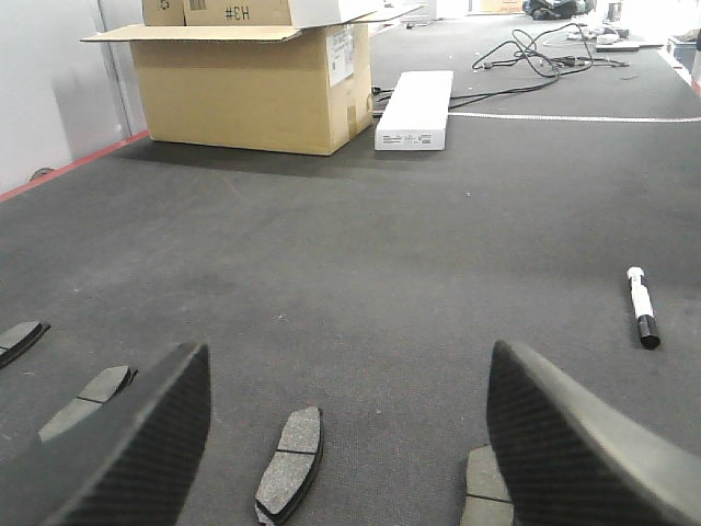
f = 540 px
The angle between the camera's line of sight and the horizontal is 30 degrees.
